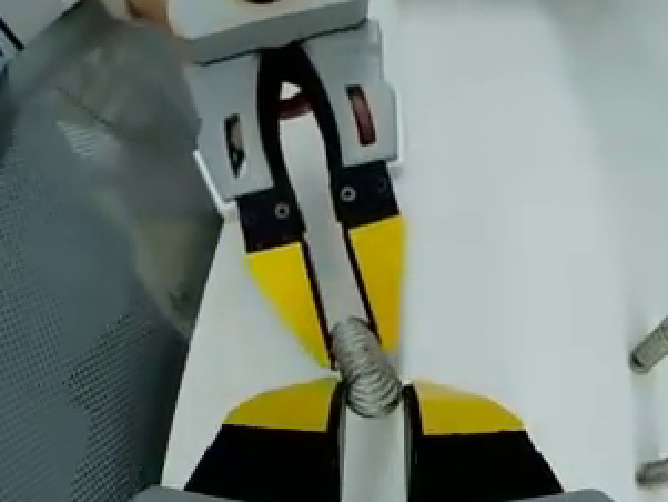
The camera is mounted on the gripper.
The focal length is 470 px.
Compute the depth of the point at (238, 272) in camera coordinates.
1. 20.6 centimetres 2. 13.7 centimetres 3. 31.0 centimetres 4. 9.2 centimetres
3

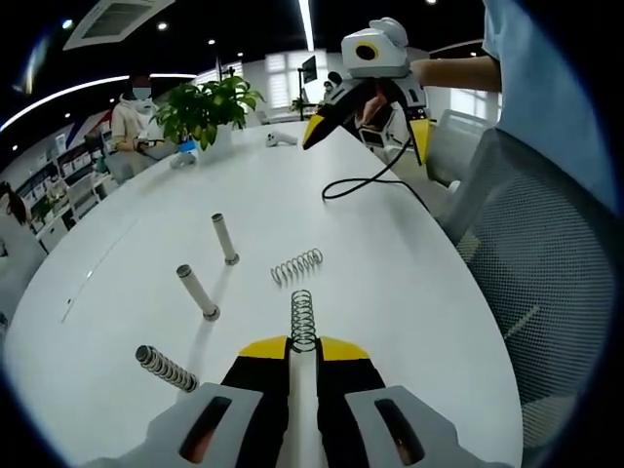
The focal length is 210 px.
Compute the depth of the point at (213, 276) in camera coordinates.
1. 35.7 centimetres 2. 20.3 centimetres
2

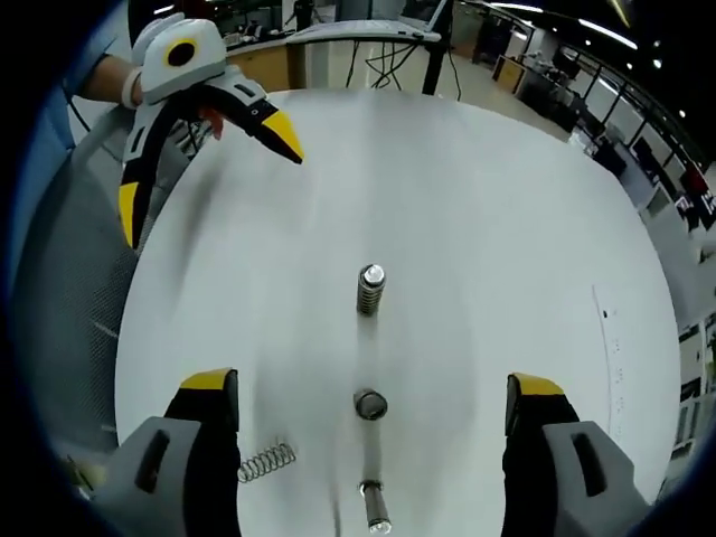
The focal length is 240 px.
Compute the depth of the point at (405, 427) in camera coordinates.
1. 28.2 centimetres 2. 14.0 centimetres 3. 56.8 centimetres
2

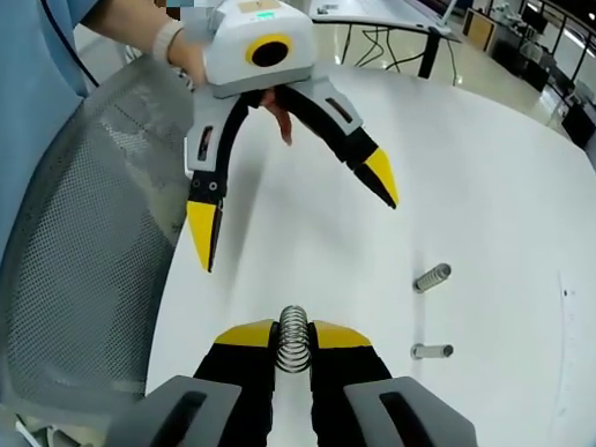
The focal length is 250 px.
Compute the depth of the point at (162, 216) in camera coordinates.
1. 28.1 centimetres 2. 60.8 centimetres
1

